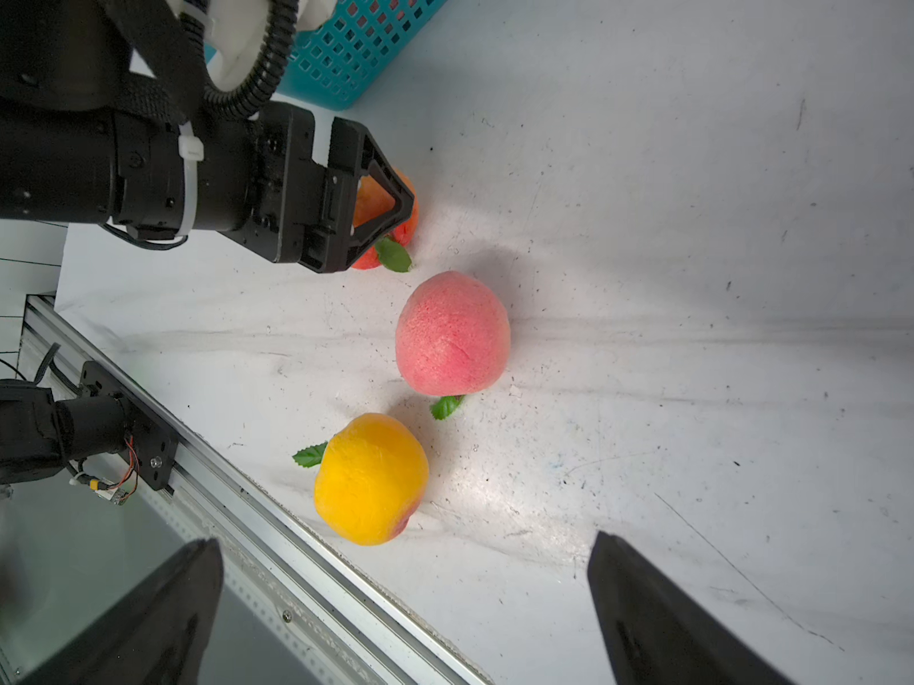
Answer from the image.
**What 3D move, in the hand's own frame, puts the fingertips on the teal perforated plastic basket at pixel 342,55?
A: 4.3 cm left, 13.4 cm down, 25.1 cm forward
B: 4.3 cm left, 13.4 cm up, 25.1 cm forward
C: 4.3 cm right, 13.4 cm down, 25.1 cm forward
D: 4.3 cm right, 13.4 cm up, 25.1 cm forward**
B

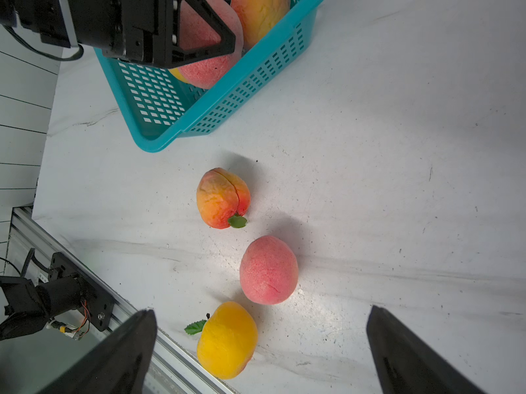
**What 3D move, in the hand's own frame, puts the fingertips on the teal basket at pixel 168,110?
A: 13.3 cm right, 5.1 cm down, 26.9 cm forward
B: 13.3 cm left, 5.1 cm down, 26.9 cm forward
C: 13.3 cm left, 5.1 cm up, 26.9 cm forward
D: 13.3 cm right, 5.1 cm up, 26.9 cm forward**
C

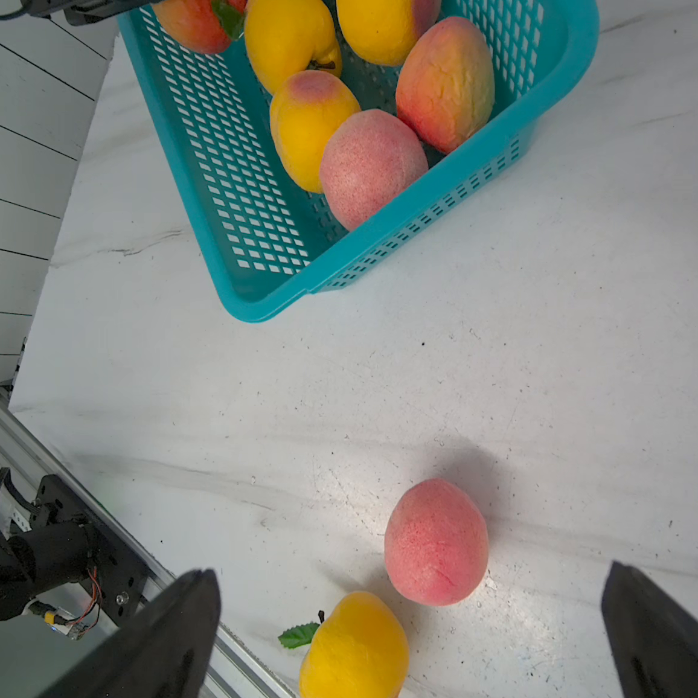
**What 3D move, in the hand's own frame, puts the fingertips on the yellow peach at pixel 315,101?
A: 6.9 cm right, 11.4 cm up, 27.7 cm forward
B: 6.9 cm left, 11.4 cm up, 27.7 cm forward
C: 6.9 cm left, 11.4 cm down, 27.7 cm forward
D: 6.9 cm right, 11.4 cm down, 27.7 cm forward**
B

